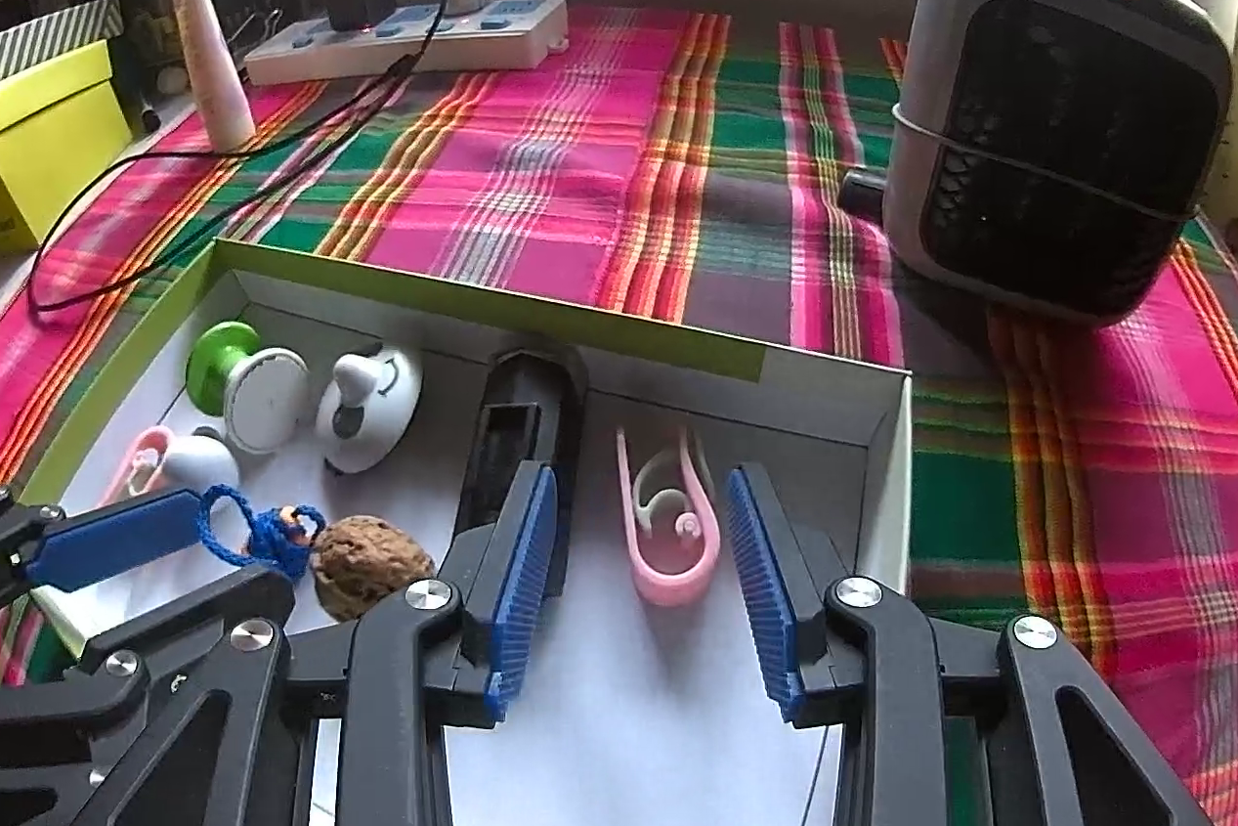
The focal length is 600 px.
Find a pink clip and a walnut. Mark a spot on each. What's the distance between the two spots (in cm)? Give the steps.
Pink clip: pixel (669, 561), depth ≈ 13.2 cm
Walnut: pixel (365, 557), depth ≈ 11.7 cm
Difference in the image plane ≈ 6.8 cm
Depth difference = 13.2 - 11.7 = 1.5 cm
Straight-line distance = sqrt(difference in the image plane^2 + depth difference^2) = sqrt(6.8^2 + 1.5^2) = 7.0 cm
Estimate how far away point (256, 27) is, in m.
0.453
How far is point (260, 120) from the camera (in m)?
0.337
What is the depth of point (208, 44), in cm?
25.9
